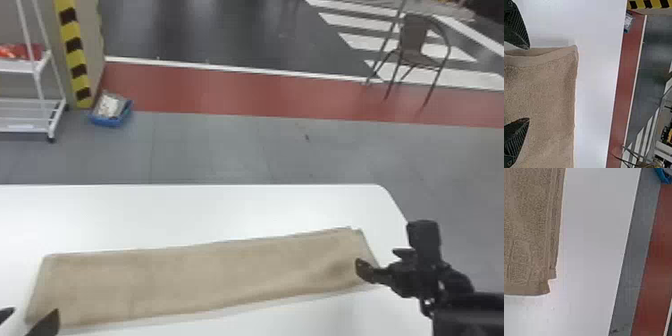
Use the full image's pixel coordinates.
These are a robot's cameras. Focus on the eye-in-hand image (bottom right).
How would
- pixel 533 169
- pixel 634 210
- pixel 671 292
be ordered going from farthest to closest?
pixel 671 292, pixel 634 210, pixel 533 169

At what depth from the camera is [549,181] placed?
0.286 meters

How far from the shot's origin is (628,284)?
2.060 metres

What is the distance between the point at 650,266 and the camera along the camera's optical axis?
2324mm

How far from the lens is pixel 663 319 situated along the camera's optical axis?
2796 millimetres

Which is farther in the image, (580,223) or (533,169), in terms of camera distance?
(580,223)

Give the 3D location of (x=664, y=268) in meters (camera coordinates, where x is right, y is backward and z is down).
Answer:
(0.869, -2.580, 0.190)

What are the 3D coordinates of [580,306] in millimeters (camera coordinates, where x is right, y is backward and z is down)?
(-13, -393, 97)

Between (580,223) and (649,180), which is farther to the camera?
(649,180)

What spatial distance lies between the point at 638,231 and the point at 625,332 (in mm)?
980

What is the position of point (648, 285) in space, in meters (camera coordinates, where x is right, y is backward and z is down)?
(0.627, -2.352, 0.356)

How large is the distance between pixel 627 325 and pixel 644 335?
475mm

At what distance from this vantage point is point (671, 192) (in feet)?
7.946

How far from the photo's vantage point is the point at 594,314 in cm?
42.0

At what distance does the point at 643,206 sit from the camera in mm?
2053

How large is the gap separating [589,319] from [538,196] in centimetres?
24.8

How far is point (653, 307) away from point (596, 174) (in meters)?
2.390

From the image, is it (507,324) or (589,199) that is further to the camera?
(589,199)

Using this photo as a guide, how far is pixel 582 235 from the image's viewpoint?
1.231 feet

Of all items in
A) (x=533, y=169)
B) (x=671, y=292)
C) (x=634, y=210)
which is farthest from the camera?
(x=671, y=292)

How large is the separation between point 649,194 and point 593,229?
185.8 centimetres

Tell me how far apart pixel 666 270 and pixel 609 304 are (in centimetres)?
235.0

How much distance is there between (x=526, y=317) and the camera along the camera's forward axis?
1.035ft
